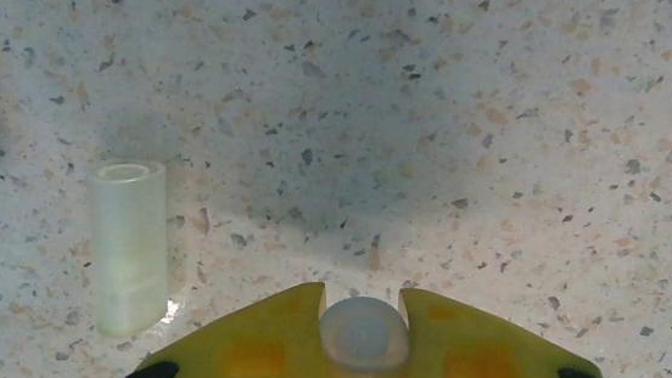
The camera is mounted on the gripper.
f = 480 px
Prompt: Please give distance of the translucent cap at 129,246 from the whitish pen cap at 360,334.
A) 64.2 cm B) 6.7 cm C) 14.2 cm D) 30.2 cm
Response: B) 6.7 cm

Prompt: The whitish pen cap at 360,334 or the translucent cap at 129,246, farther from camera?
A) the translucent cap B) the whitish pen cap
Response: A) the translucent cap

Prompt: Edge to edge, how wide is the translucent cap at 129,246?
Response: 1.8 cm

